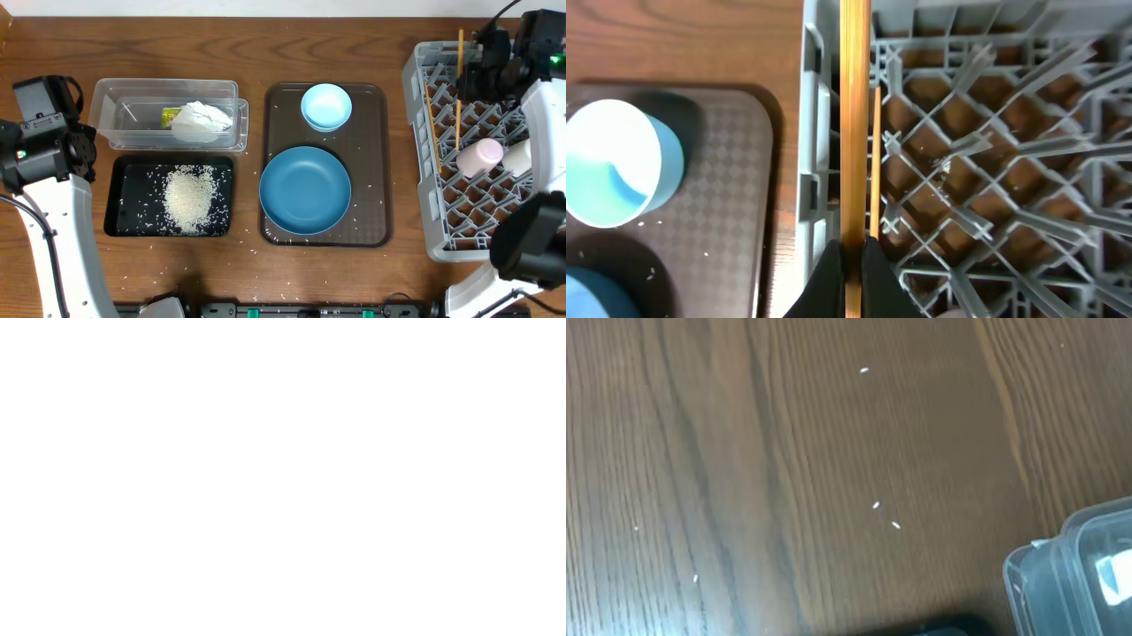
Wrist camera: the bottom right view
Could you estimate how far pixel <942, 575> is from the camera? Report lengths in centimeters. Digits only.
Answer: 34.7
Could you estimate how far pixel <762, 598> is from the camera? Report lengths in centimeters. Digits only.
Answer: 33.8
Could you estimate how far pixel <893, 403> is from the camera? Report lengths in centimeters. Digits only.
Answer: 38.5
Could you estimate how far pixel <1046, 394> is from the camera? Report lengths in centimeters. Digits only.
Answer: 39.3
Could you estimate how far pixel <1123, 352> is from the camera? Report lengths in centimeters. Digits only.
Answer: 40.8
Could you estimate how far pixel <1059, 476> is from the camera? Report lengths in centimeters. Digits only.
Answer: 37.3
